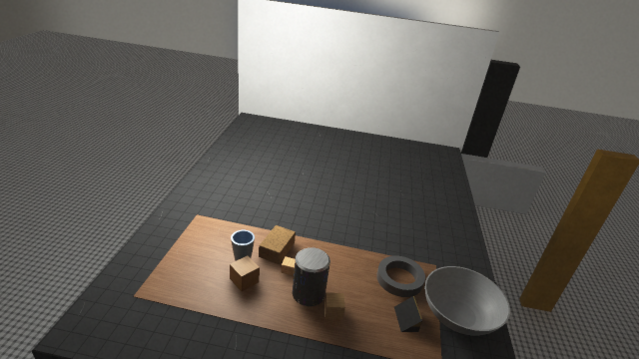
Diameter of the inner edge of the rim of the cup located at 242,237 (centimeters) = 5
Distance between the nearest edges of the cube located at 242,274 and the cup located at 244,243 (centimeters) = 1
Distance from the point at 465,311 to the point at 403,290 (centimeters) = 14
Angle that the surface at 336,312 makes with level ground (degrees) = 89
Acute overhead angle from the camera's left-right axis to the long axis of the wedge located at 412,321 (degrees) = 86
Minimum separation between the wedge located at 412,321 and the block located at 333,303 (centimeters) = 12
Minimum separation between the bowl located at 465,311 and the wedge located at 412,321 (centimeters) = 2
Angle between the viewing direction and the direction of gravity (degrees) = 58
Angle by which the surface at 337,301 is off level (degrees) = 1
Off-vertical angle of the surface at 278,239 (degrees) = 90
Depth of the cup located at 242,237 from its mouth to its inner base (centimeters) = 7
